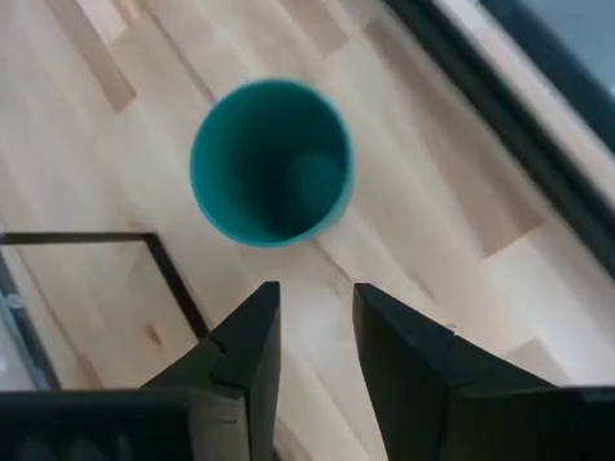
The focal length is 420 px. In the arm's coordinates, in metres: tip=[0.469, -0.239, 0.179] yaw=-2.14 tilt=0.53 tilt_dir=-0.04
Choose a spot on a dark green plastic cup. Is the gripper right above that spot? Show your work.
Dark green plastic cup: at (270, 158)
Where the gripper would land: (379, 279)
Error right in the picture ≈ -0.066 m
Error up in the picture ≈ 0.079 m
Picture right, in the arm's axes = (cos(yaw), sin(yaw)) = (cos(-2.14), sin(-2.14)) = (-0.539, -0.842)
Picture up, in the arm's axes = (-sin(yaw), cos(yaw)) = (0.842, -0.539)
Move = error right × picture right + error up × picture up = -0.066 × (-0.539, -0.842) + 0.079 × (0.842, -0.539) = (0.102, 0.013) m
Target = tip + move = (0.469, -0.239) + (0.102, 0.013) = (0.571, -0.226) m
Length of the move = √(0.102² + 0.013²) = 0.103 m
Lined up (within 0.02 m)? 0.103 ≥ 0.02, so no
